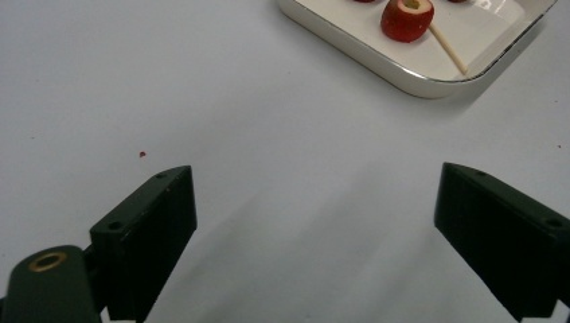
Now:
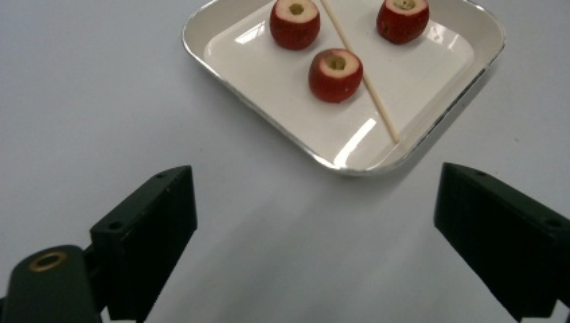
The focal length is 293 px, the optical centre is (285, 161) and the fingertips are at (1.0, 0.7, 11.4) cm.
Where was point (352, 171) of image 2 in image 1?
[431, 79]
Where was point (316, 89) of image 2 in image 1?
[391, 27]
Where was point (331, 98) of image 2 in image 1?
[403, 36]
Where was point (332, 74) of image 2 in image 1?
[409, 11]
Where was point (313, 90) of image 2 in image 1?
[386, 31]
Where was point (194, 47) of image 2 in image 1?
out of view
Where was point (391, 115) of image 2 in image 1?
[458, 52]
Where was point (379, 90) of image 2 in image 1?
[445, 34]
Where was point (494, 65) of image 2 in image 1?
[542, 21]
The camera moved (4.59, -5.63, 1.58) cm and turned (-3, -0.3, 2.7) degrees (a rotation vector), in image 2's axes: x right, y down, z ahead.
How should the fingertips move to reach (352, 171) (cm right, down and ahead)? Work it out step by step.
In image 1: (431, 79)
Lens distortion: small
With the camera's turn undone = (431, 79) rotated by (3, 0.3, -2.7) degrees = (431, 55)
Disparity in y = 55 - 171 = -116 px
Pixels from centre = 55 - 161 = -106 px
Depth = (focal length × move down - pixels from centre × move ahead) / disparity = (293 × (-5.63) - (-106) × 1.58) / (-116) = (-1649.59 - (-167.48)) / (-116) = -1482.11 / (-116) = 12.8 cm
Right of the camera = (x - centre x) × depth / focal length = (352 - 285) × 12.8 / 293 = 2.9 cm
Down from the camera = (y - centre y) × depth / focal length = (171 - 161) × 12.8 / 293 = 0.4 cm
Offset = (right, down, depth) - fingertips = (2.9, 0.4, 12.8) - (1.0, 0.7, 11.4) = (1.9, -0.3, 1.4) cm
Between the fingers? maybe
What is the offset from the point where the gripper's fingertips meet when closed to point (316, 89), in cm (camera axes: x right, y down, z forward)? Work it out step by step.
In image 1: (391, 27)
Lens distortion: small
With the camera's turn undone = (391, 27) rotated by (3, 0.3, -2.7) degrees = (389, 3)
Disparity in y = 3 - 89 = -86 px
Pixels from centre = 3 - 161 = -158 px
Depth = (focal length × move down - pixels from centre × move ahead) / disparity = (293 × (-5.63) - (-158) × 1.58) / (-86) = (-1649.59 - (-249.64)) / (-86) = -1399.95 / (-86) = 16.3 cm
Right of the camera = (x - centre x) × depth / focal length = (316 - 285) × 16.3 / 293 = 1.7 cm
Down from the camera = (y - centre y) × depth / focal length = (89 - 161) × 16.3 / 293 = -4.0 cm
Offset = (right, down, depth) - fingertips = (1.7, -4.0, 16.3) - (1.0, 0.7, 11.4) = (0.7, -4.7, 4.9) cm
Between the fingers? no
